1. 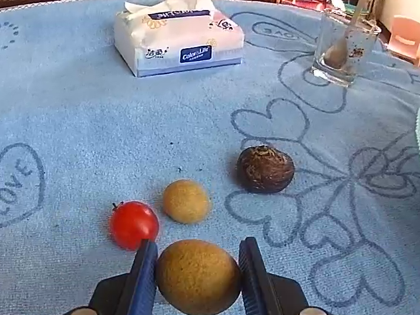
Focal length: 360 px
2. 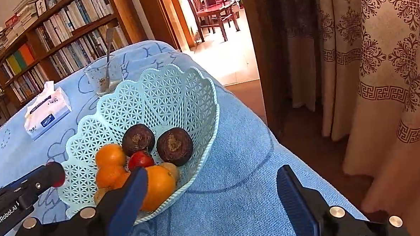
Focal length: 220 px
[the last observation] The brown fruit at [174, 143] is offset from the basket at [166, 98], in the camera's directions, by 2 cm to the right, 5 cm down and 6 cm back.
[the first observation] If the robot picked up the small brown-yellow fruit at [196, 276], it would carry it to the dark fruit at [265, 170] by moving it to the right in the frame.
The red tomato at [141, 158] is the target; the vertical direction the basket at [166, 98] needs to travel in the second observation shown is down.
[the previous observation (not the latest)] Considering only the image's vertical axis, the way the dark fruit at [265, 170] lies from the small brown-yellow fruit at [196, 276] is up.
